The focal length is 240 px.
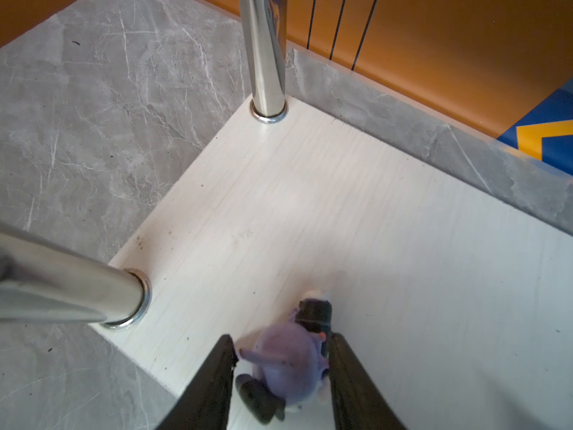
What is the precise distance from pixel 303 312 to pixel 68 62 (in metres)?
0.391

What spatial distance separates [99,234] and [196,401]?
211mm

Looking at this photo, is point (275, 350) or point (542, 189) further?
point (542, 189)

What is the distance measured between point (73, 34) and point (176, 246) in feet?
1.161

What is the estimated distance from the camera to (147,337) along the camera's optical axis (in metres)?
0.131

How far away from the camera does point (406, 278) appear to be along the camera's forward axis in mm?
152

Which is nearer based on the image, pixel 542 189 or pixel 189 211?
pixel 189 211

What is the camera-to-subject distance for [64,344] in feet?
0.600

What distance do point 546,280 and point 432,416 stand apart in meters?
0.110

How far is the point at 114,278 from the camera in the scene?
0.114 m

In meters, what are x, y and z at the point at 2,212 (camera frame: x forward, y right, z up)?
(0.214, -0.261, 0.002)

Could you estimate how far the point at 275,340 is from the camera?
4.09 inches

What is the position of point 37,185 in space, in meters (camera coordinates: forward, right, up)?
(0.226, -0.241, 0.027)

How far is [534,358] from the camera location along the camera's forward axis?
0.141 meters

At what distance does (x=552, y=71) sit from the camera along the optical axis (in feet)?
0.778

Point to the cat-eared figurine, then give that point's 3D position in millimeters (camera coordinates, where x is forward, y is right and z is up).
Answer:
[291, 361], at (99, 2, -55)

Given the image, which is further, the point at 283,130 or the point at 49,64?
the point at 49,64

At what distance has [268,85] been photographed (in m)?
0.166
